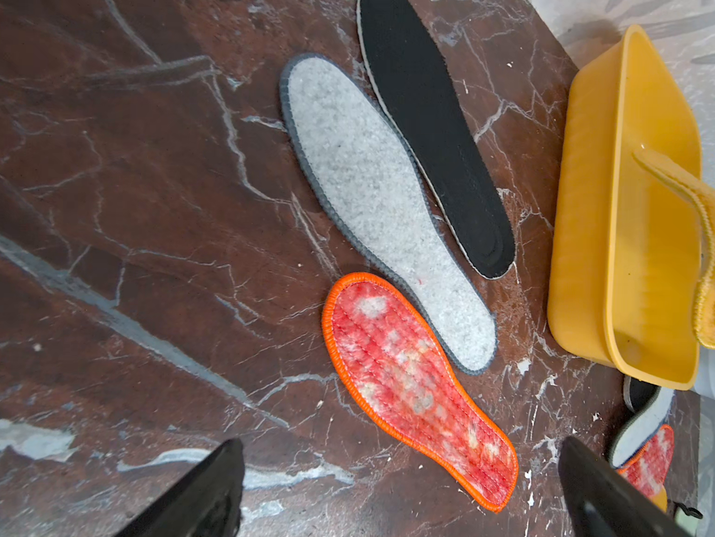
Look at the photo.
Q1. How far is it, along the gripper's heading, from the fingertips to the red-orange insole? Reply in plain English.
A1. The red-orange insole is 11.2 centimetres ahead.

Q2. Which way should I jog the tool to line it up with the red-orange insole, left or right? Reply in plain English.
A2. Right!

